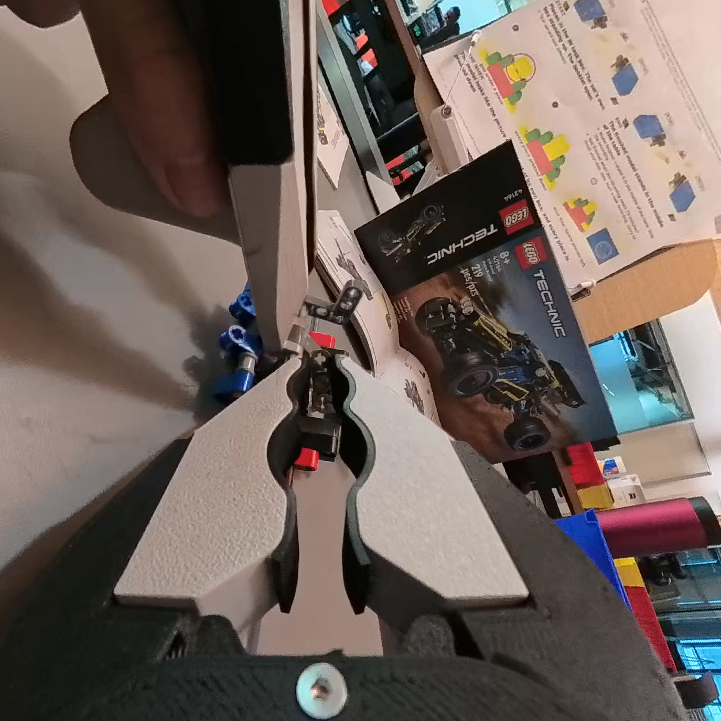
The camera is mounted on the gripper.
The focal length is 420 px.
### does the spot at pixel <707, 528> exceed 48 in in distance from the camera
no

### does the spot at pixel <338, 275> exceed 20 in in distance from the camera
no

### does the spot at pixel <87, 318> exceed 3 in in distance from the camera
yes

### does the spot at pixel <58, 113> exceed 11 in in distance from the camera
no

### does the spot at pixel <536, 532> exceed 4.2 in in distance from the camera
no

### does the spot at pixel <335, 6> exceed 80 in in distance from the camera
yes

